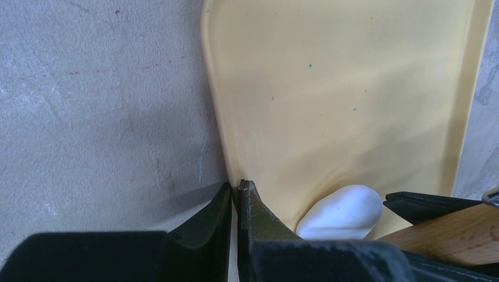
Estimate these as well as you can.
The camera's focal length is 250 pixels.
Checking alignment with the yellow tray located at (342, 76): does the arm go left or right? Pretty sure it's right.
Checking alignment with the wooden rolling pin located at (456, 238): does the arm go left or right? Pretty sure it's right.
What's the range from the camera to the yellow tray located at (342, 76)? Maybe 0.161 m.
Could you estimate how far the wooden rolling pin located at (456, 238) is from the camera? Depth: 0.120 m.
